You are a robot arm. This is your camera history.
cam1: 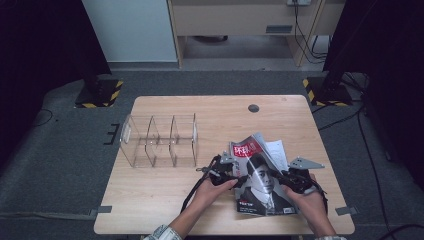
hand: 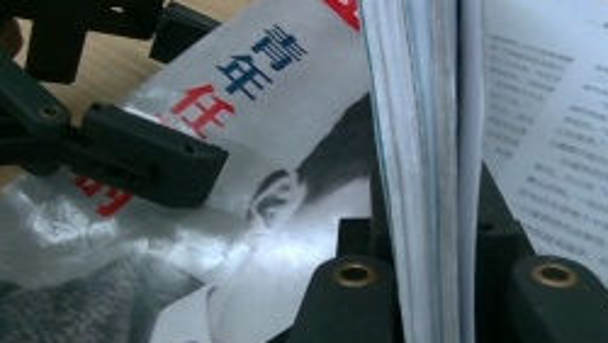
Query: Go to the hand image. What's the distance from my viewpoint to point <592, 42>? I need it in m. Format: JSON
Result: {"result_m": 0.187}
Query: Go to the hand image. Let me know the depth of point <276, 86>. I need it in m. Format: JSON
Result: {"result_m": 0.198}
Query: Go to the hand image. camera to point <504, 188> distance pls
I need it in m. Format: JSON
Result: {"result_m": 0.162}
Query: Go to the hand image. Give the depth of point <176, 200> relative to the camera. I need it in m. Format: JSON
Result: {"result_m": 0.164}
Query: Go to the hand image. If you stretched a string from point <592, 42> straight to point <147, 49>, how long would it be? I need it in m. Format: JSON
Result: {"result_m": 0.200}
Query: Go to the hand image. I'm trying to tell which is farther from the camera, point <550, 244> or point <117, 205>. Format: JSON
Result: {"result": "point <117, 205>"}
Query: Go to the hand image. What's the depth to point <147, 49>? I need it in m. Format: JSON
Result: {"result_m": 0.265}
